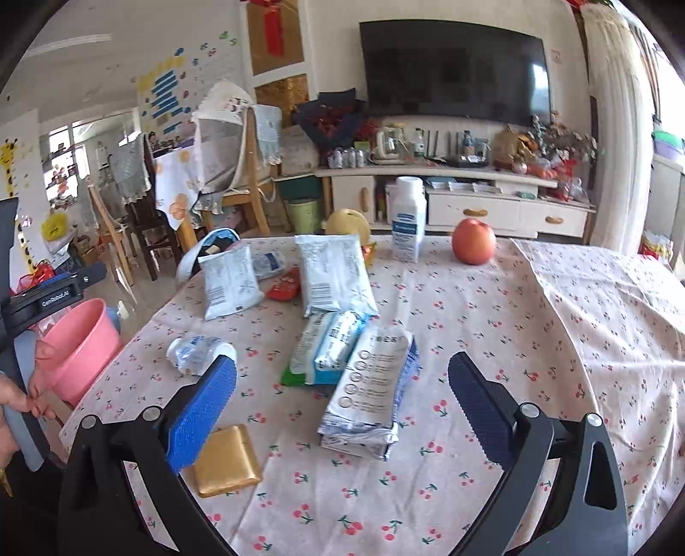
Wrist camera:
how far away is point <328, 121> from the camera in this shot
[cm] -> 131 centimeters
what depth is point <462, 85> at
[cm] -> 114 centimeters
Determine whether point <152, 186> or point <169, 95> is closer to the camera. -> Point <152, 186>
